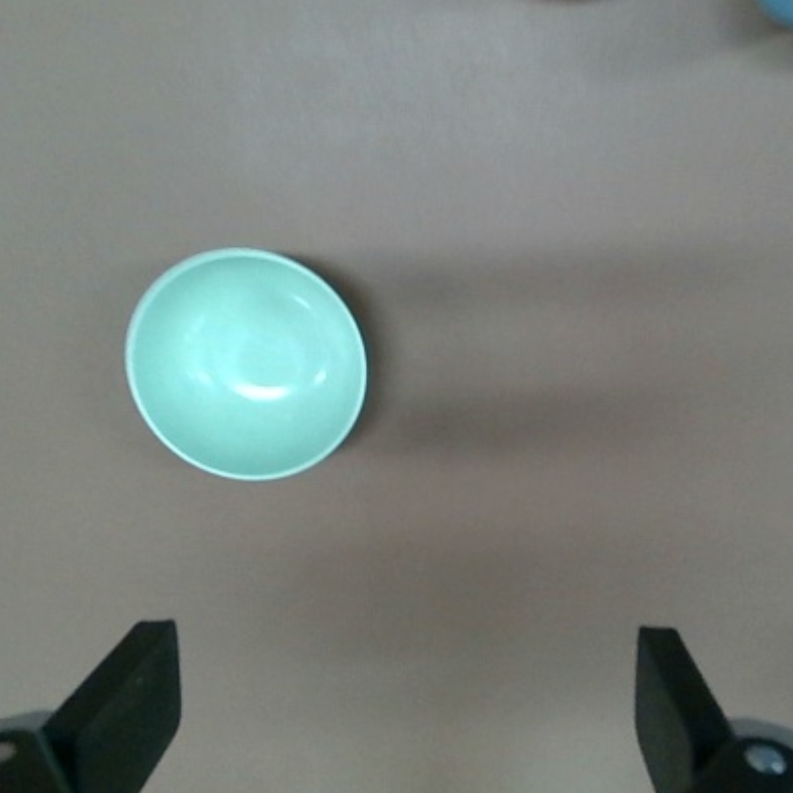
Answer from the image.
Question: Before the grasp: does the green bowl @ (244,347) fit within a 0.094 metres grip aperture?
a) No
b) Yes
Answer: a

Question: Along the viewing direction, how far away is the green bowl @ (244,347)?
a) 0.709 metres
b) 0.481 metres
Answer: b

